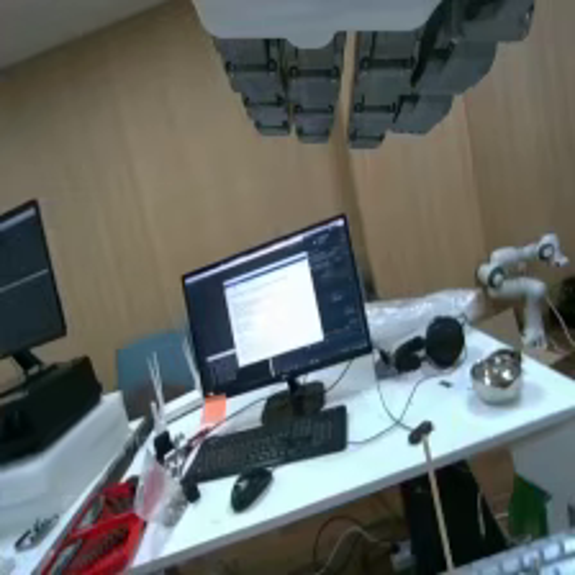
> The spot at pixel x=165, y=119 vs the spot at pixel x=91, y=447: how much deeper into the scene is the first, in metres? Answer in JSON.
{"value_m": 1.511}
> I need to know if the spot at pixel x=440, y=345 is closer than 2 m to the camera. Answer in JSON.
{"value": true}
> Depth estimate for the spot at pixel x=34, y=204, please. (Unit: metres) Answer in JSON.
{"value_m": 1.050}
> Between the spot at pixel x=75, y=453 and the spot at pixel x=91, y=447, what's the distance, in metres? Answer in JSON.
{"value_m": 0.066}
